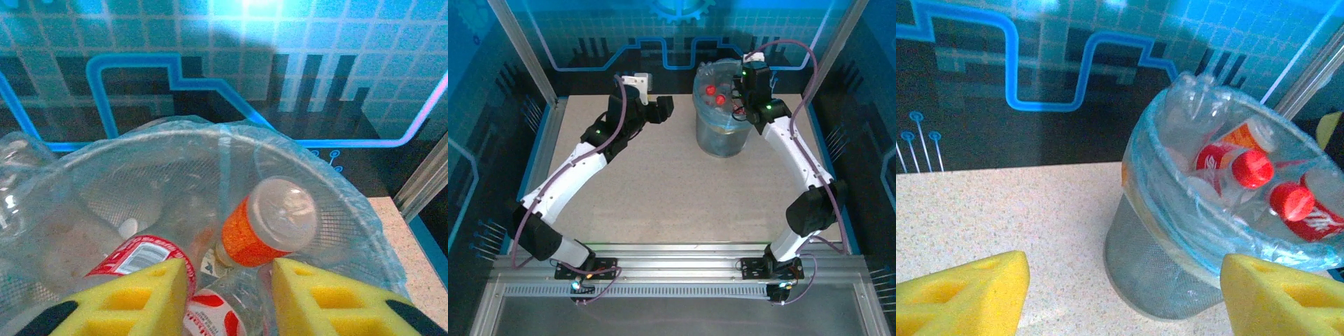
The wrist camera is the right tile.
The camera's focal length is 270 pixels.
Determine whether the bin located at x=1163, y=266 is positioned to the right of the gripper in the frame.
Yep.
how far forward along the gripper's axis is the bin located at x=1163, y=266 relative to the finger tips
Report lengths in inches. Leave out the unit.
6.6
